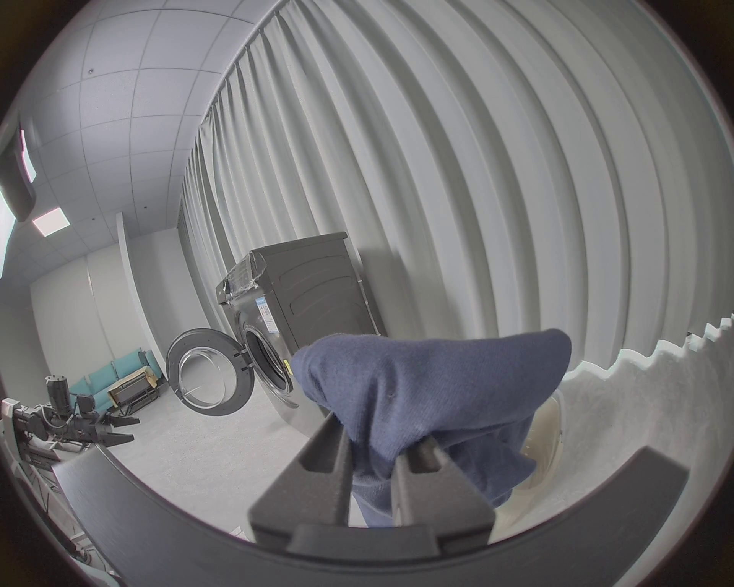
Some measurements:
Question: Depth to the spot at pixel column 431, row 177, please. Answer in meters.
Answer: 0.68 meters.

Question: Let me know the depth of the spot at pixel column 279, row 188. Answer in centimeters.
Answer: 118 centimeters.

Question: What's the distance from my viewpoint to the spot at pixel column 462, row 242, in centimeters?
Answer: 69 centimeters.

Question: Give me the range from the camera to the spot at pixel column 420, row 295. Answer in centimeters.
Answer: 87 centimeters.

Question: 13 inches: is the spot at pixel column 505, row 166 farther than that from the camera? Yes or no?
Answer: Yes.

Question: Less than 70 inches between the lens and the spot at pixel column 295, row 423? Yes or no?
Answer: Yes.

